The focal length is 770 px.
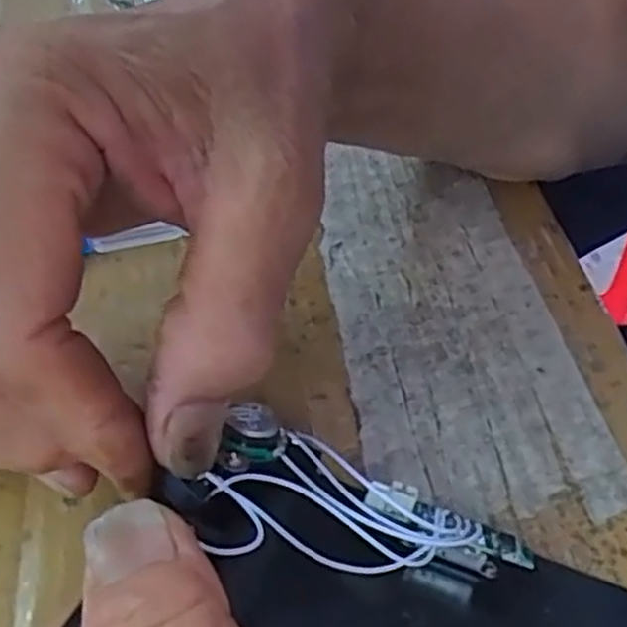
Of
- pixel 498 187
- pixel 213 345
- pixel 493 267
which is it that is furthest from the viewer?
pixel 498 187

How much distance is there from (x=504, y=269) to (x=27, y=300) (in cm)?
18.5

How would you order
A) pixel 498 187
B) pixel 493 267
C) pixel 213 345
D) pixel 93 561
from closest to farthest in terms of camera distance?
1. pixel 93 561
2. pixel 213 345
3. pixel 493 267
4. pixel 498 187

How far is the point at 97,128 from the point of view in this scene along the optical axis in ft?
0.456

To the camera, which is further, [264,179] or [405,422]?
[405,422]

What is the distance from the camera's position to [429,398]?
9.31 inches

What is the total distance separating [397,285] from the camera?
0.267m

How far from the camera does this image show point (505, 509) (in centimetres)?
21.4

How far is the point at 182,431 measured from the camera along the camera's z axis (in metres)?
0.152

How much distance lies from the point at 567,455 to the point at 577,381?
29 millimetres

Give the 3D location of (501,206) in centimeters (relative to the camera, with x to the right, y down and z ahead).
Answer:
(7.1, -4.1, 30.2)

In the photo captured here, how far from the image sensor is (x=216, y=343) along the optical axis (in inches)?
5.78

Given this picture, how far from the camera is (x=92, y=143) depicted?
0.140 metres

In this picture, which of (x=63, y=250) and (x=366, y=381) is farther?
(x=366, y=381)

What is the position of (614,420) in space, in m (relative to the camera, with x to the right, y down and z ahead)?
(0.089, 0.032, 0.238)

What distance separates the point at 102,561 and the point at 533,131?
226 mm

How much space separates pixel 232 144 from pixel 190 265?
2.5 centimetres

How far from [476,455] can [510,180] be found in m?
0.129

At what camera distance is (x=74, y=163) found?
0.138m

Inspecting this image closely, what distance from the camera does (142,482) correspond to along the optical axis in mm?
151

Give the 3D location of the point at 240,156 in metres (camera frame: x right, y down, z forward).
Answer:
(-0.014, -0.031, 0.151)

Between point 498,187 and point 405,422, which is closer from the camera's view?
point 405,422

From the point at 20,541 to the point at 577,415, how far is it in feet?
0.534
